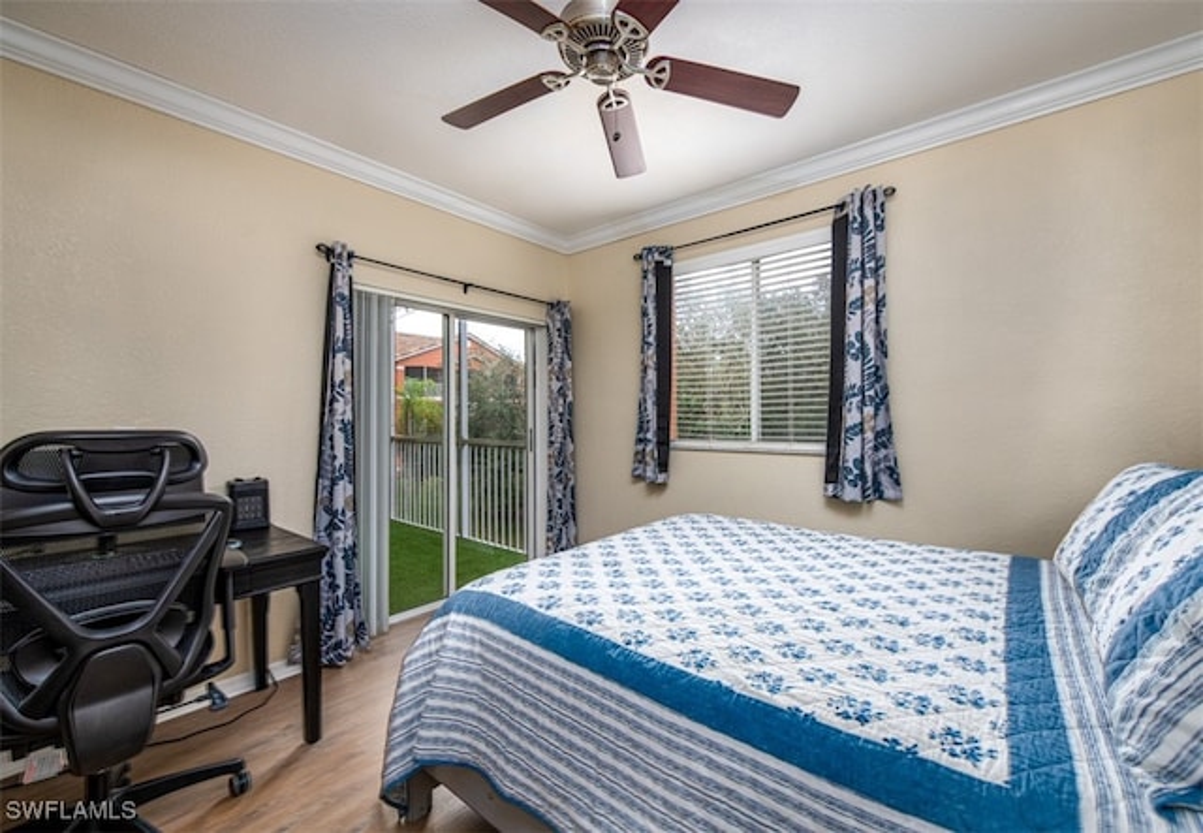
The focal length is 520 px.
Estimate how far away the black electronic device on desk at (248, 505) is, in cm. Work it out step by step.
Endpoints: (247, 477), (247, 532)
Physical size ≈ 25.0 cm
Apparent size = 532 - 477 = 55 px
Distance = focal length · physical size / apparent size = 520 · 25.0 / 55 = 236.4 cm
